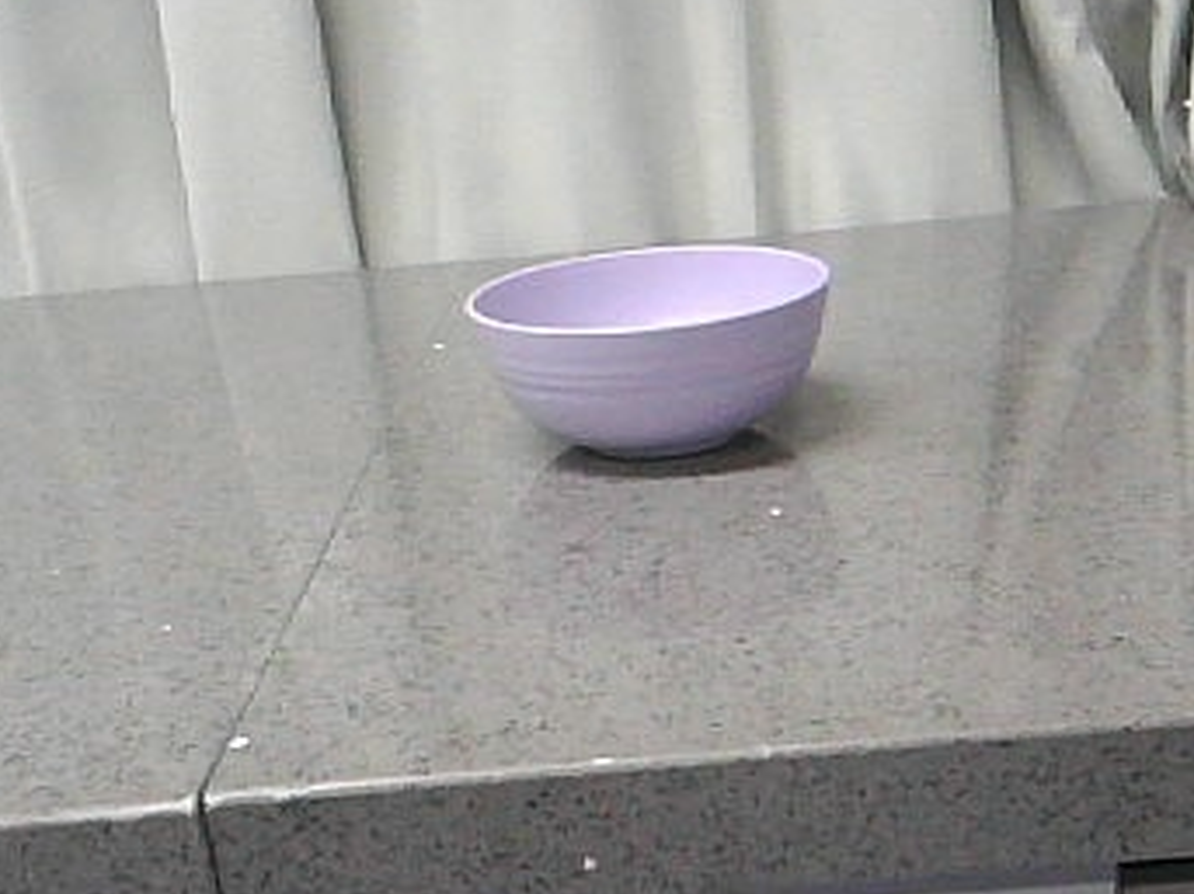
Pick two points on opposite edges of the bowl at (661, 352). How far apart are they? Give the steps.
True size ≈ 11.3 cm
Edges: (490, 359), (814, 346)
Size in pixels = √((814 − 490)² + (359 − 346)²) = 324 px
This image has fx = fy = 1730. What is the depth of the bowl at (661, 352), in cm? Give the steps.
Distance = focal length × true size / size in pixels = 1730 × 11.3 / 324 = 60.3 cm
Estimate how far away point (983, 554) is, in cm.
52.0
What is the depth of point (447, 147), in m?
1.003
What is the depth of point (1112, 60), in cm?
100.2
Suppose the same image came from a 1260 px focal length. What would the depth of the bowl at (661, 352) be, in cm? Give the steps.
Distance = focal length × true size / size in pixels = 1260 × 11.3 / 324 = 43.9 cm
